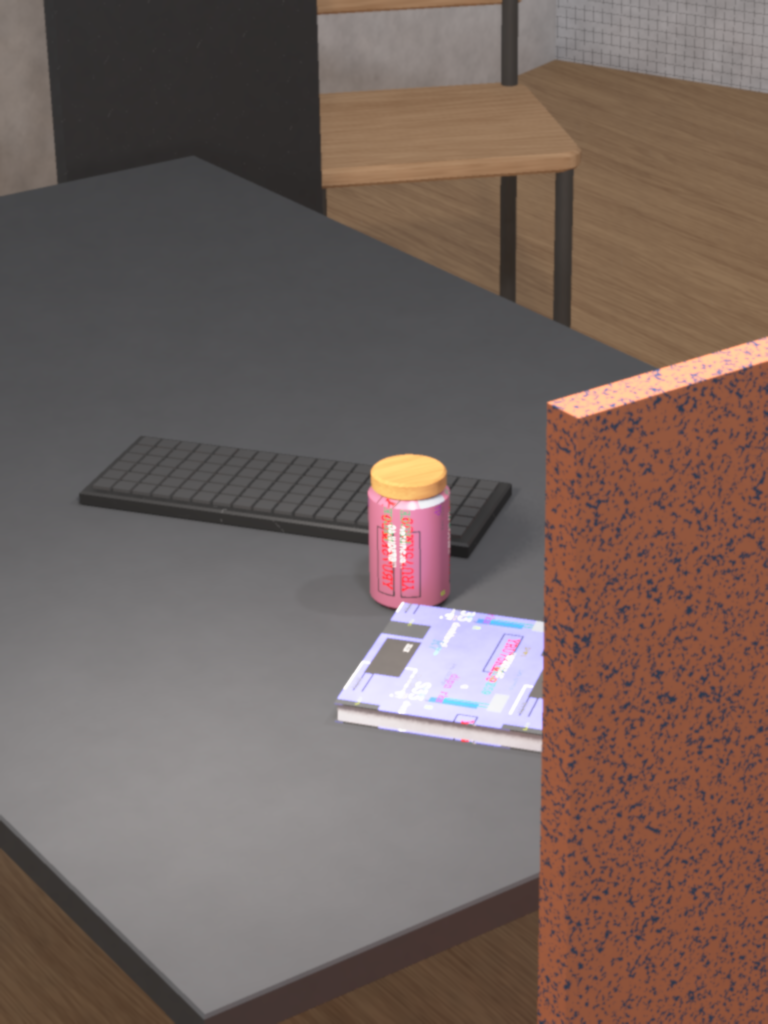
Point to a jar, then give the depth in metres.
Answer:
(409, 531), 1.864 metres

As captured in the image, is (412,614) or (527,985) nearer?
(412,614)

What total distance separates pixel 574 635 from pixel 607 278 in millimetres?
3480

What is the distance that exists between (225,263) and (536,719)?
3.531 feet

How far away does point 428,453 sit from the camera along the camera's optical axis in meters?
2.182

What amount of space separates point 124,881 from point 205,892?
0.056 meters

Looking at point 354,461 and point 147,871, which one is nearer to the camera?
point 147,871

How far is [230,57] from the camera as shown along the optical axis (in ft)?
10.923

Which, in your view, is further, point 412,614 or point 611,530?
point 412,614

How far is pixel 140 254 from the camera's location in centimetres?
269.2

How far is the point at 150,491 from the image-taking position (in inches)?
81.73

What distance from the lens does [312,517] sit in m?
2.029

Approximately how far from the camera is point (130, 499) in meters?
2.072

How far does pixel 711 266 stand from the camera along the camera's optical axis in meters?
4.467

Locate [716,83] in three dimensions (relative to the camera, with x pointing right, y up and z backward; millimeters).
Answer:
(785, 1011, -5603)

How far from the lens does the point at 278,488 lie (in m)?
2.078

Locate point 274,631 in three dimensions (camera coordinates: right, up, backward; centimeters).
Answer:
(-8.7, -9.4, -187.6)

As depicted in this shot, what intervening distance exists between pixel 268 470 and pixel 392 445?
14.2 cm
